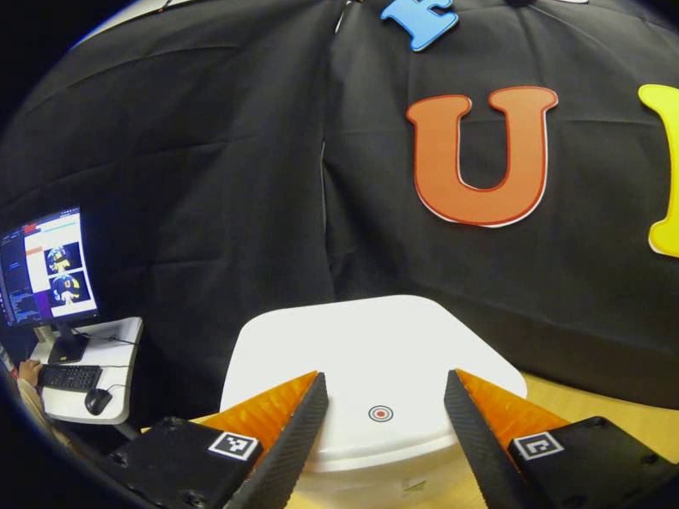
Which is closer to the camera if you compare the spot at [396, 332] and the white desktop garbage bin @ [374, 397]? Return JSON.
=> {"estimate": "white desktop garbage bin @ [374, 397]"}
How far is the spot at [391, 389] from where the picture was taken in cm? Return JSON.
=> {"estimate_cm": 15.1}
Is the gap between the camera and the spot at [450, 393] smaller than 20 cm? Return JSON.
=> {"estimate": true}
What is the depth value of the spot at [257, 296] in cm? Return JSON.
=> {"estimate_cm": 72.8}
